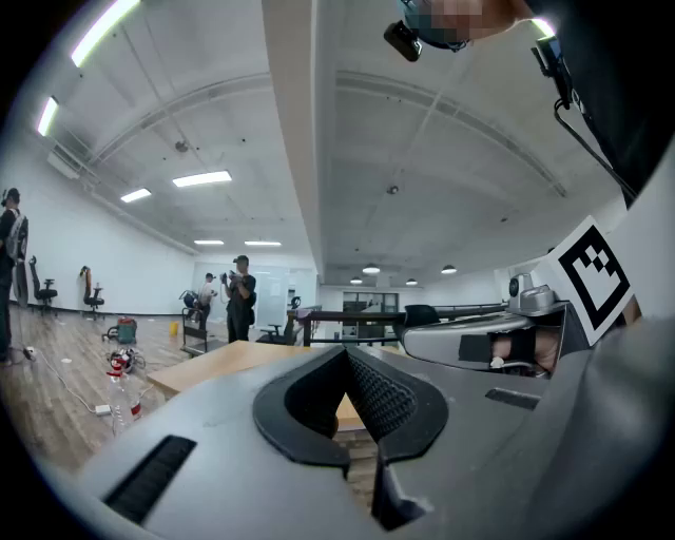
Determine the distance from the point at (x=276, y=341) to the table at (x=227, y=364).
about 167 centimetres
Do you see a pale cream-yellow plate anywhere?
no
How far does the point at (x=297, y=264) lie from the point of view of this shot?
about 581 centimetres
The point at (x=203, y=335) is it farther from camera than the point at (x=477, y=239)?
no
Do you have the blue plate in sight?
no
